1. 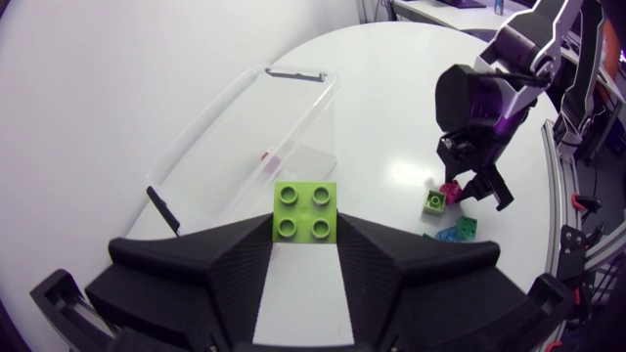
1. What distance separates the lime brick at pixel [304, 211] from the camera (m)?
About 0.101 m.
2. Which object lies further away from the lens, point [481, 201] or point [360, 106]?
Point [360, 106].
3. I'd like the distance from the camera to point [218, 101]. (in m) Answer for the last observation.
About 0.341 m.
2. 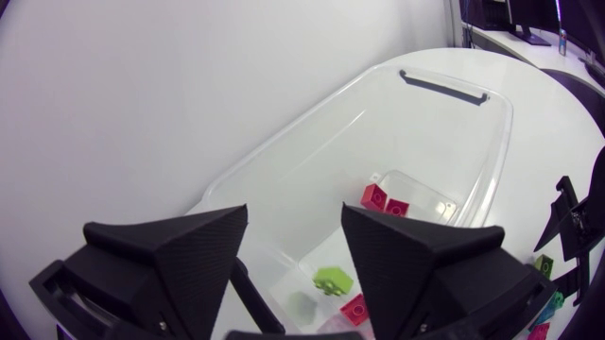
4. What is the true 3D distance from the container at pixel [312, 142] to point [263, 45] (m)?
About 0.313 m.
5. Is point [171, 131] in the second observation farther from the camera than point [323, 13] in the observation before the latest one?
No.
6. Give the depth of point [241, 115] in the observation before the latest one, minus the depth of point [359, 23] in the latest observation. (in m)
-0.183 m.
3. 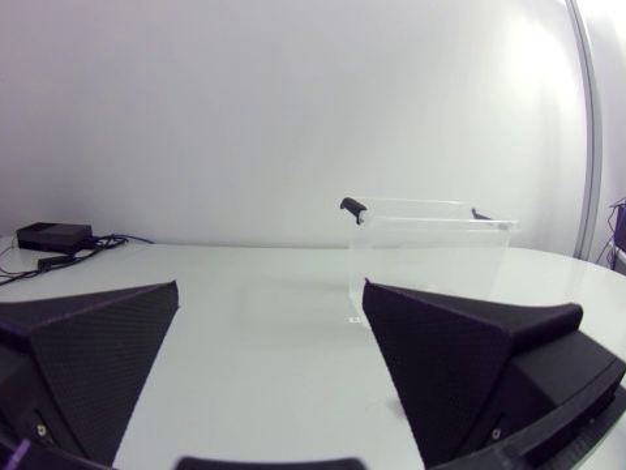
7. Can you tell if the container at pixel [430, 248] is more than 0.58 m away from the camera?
No.
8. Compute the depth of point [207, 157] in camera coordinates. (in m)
About 0.716 m.
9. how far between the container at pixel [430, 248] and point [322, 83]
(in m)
About 0.536 m.
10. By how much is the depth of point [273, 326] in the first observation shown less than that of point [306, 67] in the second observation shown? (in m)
0.255 m.
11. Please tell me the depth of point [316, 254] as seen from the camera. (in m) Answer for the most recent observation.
About 0.767 m.
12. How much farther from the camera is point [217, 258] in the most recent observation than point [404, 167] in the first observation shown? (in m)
0.313 m.
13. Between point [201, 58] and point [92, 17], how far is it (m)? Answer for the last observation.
About 0.431 m.
